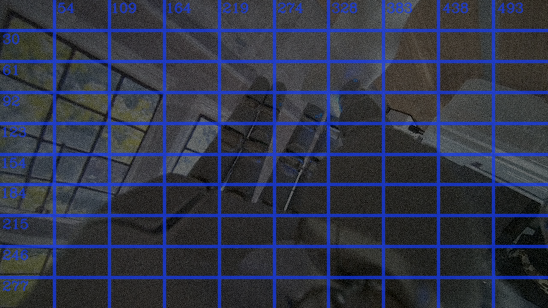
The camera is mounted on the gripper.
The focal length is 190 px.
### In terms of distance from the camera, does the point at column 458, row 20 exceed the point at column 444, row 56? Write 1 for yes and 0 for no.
0

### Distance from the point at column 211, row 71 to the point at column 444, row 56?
approx. 0.398 meters

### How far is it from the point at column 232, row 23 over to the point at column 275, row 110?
approx. 0.276 meters

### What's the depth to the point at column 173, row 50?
approx. 0.297 meters

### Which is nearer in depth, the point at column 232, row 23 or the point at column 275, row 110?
the point at column 275, row 110

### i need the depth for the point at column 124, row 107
approx. 0.298 meters

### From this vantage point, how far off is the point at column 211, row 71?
approx. 0.335 meters

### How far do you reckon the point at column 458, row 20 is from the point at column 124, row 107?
approx. 0.491 meters

